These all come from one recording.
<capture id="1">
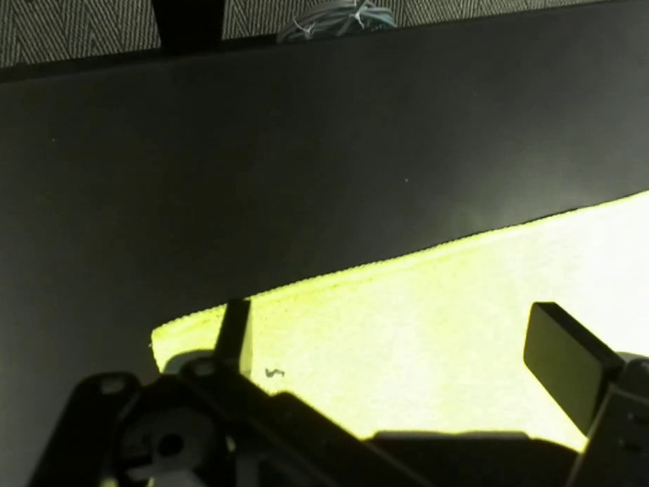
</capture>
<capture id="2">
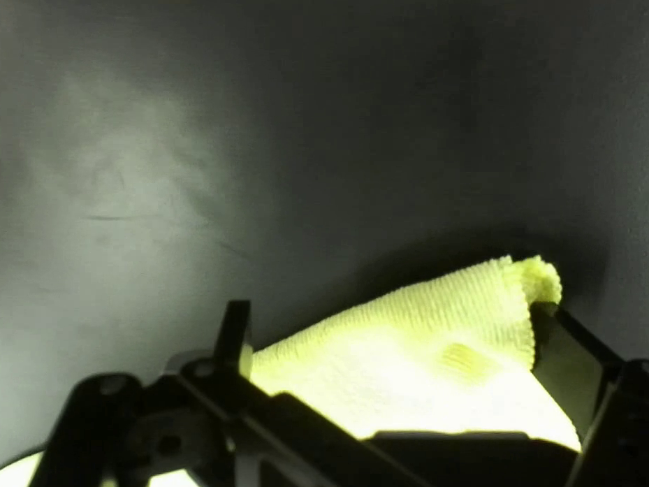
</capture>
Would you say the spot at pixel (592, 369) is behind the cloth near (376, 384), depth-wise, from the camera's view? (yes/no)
no
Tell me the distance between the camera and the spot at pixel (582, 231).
165 millimeters
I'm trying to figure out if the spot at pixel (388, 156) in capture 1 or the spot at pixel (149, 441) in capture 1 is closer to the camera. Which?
the spot at pixel (149, 441) in capture 1
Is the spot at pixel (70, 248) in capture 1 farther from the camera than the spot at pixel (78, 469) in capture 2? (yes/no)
yes
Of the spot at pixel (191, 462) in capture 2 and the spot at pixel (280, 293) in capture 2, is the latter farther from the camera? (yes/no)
yes
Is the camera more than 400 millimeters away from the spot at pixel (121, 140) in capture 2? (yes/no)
no
